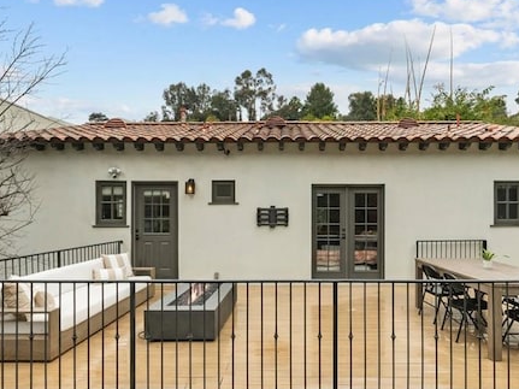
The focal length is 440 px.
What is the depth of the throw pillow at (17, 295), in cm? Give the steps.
Edge pixels: (2, 296), (29, 296)
Real size: about 28.5 cm
Size in the image = 29 - 2 = 27 px
Depth = focal length * real size / size in the image = 440 * 28.5 / 27 = 464.4 cm
